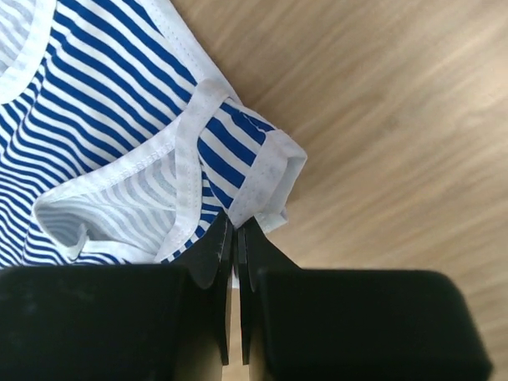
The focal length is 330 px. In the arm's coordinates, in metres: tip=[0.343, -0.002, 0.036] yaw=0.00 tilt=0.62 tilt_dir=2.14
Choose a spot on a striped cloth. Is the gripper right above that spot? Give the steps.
Striped cloth: at (113, 160)
Going straight down, the gripper lands at: (254, 198)
Gap right in the image ~ -0.076 m
Gap up in the image ~ 0.017 m
Image right, in the arm's axes = (cos(yaw), sin(yaw)) = (cos(0.00), sin(0.00)) = (1.000, 0.000)
Image up, in the arm's axes = (-sin(yaw), cos(yaw)) = (0.000, 1.000)
Move = gap right * image right + gap up * image up = -0.076 * (1.000, 0.000) + 0.017 * (0.000, 1.000) = (-0.076, 0.017) m
Target = tip + move = (0.343, -0.002) + (-0.076, 0.017) = (0.267, 0.015) m
Distance to move = sqrt((-0.076)**2 + 0.017**2) = 0.078 m
Lined up (within 0.02 m)? 0.078 >= 0.02, so no
